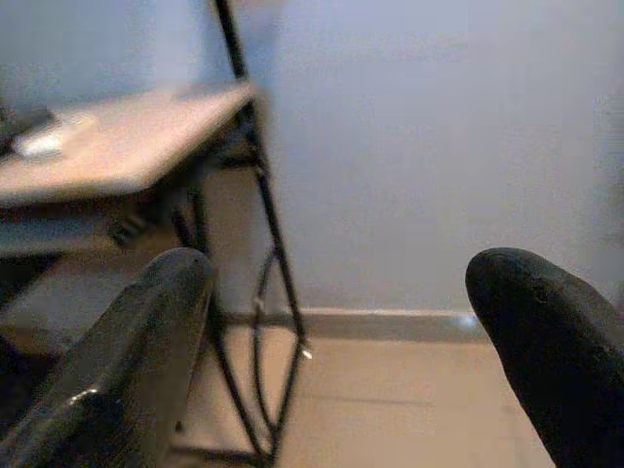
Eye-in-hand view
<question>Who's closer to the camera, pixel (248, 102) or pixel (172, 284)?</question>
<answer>Going with pixel (172, 284).</answer>
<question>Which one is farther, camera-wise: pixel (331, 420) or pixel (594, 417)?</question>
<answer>Pixel (331, 420) is the farther one.</answer>
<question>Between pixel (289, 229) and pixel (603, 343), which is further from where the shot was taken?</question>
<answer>Pixel (289, 229), it's more distant.</answer>
